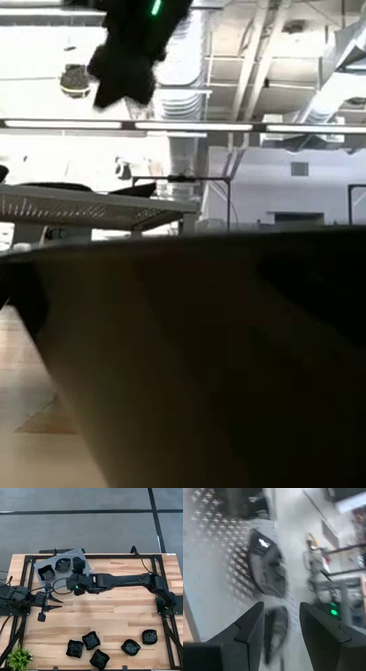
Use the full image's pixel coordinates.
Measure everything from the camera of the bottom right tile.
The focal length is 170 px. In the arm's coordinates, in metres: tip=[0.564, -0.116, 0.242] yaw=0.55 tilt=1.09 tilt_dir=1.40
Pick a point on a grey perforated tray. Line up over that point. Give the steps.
Grey perforated tray: at (200, 564)
Going straight down, the gripper lands at: (200, 622)
Offset right in the picture ≈ -0.012 m
Offset up in the picture ≈ 0.059 m
Picture right, in the arm's axes = (cos(yaw), sin(yaw)) = (cos(0.55), sin(0.55)) = (0.853, 0.523)
Picture up, in the arm's axes = (-sin(yaw), cos(yaw)) = (-0.523, 0.853)
Move = offset right * picture right + offset up * picture up = -0.012 * (0.853, 0.523) + 0.059 * (-0.523, 0.853) = (-0.041, 0.044) m
Target = tip + move = (0.564, -0.116) + (-0.041, 0.044) = (0.523, -0.072) m
Distance to move = sqrt((-0.041)^2 + 0.044^2) = 0.060 m
Lined up to begin with (within 0.02 m)? 0.060 >= 0.02, so no
